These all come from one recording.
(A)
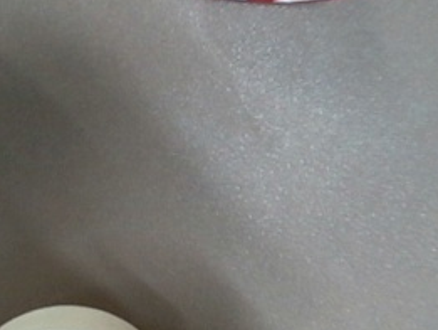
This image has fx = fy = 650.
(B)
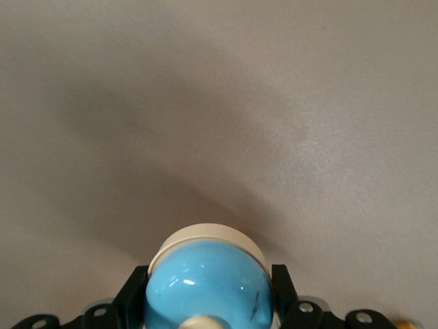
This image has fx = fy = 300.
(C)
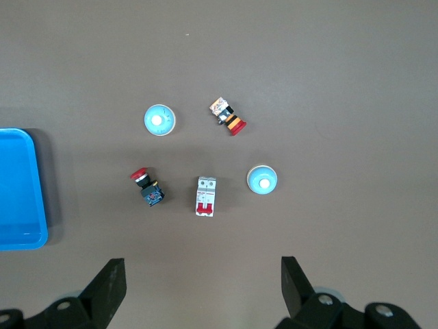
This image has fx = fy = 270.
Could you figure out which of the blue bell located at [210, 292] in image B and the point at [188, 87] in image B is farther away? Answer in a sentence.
Between the point at [188, 87] in image B and the blue bell located at [210, 292] in image B, the one that lies farther from the camera is the point at [188, 87] in image B.

